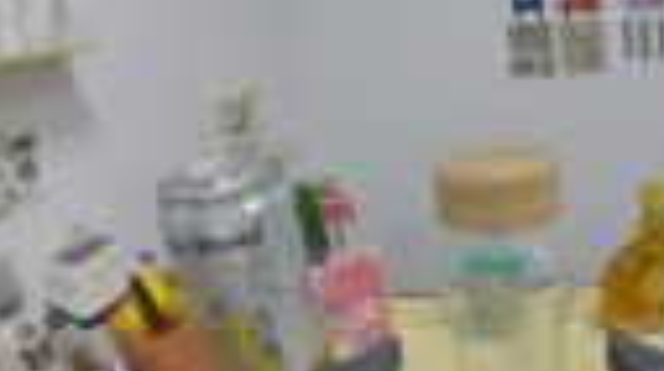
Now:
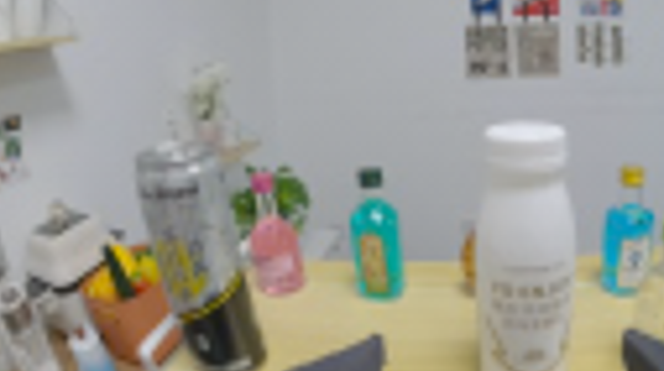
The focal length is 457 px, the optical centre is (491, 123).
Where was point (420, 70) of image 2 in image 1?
[462, 72]
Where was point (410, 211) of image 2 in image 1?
hidden
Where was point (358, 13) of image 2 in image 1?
[394, 15]
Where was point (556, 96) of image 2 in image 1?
[604, 94]
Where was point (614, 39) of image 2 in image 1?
[660, 33]
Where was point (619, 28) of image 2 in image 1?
out of view
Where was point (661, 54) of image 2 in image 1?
out of view
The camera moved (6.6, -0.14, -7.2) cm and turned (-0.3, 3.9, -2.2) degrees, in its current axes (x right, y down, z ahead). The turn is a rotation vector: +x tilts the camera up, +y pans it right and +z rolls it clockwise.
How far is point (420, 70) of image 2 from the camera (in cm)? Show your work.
In image 1: (462, 72)
Lens distortion: small
Without the rotation = (462, 72) rotated by (0.3, -3.9, 2.2) degrees = (433, 68)
Disparity in x = 433 - 420 = 13 px
Pixels from centre = 433 - 491 = -58 px
Depth = (focal length × move right - pixels from centre × move ahead) / disparity = (457 × 6.6 - (-58) × (-7.2)) / 13 = (3016.2 - 417.6) / 13 = 2598.6 / 13 = 199.9 cm
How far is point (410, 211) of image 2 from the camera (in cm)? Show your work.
In image 1: hidden, so can't triangulate
Depth ≈ 213.0 cm
